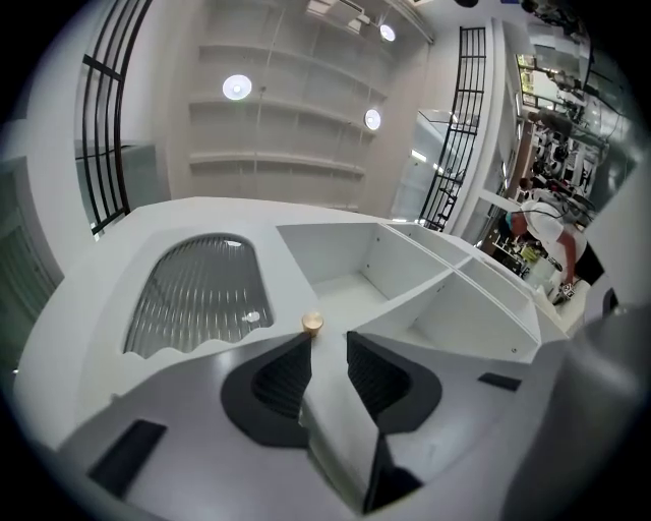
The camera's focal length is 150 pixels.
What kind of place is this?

A large indoor room with white furniture

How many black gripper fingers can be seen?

There are two black gripper fingers.

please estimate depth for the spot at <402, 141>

roughly 12.7 feet

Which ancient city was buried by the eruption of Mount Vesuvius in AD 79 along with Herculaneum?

Pompeii was buried by that eruption.

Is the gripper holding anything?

No, its jaws are open near a knob

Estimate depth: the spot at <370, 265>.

roughly 2.1 feet

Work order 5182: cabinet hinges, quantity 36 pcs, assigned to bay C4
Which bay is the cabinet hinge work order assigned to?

Bay C4

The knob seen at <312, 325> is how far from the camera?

roughly 0.4 feet

